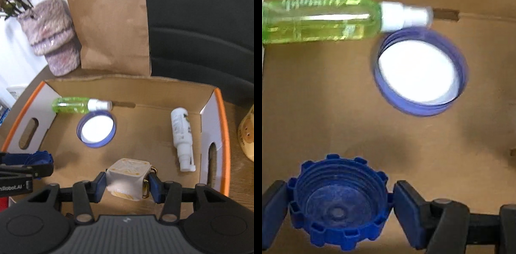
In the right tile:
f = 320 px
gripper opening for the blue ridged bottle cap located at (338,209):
0.05 m
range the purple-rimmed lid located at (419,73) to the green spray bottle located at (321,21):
0.08 m
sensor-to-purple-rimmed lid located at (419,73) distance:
0.23 m
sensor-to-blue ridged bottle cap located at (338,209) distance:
0.15 m
